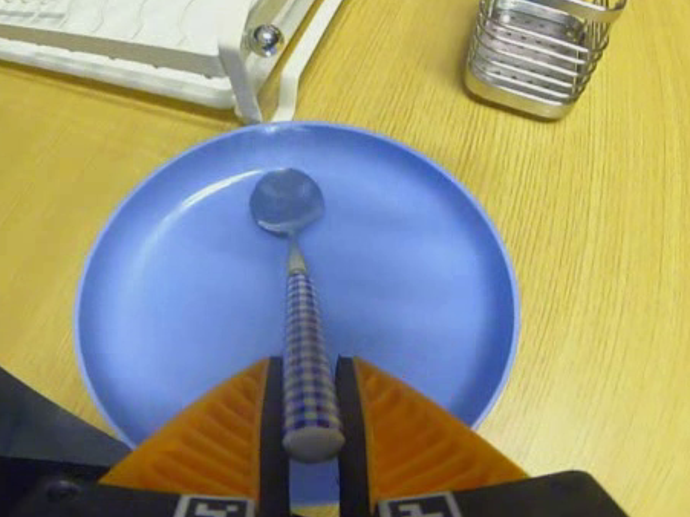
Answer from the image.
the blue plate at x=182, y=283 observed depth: 238 millimetres.
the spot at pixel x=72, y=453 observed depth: 957 millimetres.
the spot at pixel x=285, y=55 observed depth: 303 millimetres.
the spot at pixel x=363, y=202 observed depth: 246 millimetres.
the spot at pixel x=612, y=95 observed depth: 278 millimetres.
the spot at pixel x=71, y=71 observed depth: 289 millimetres.
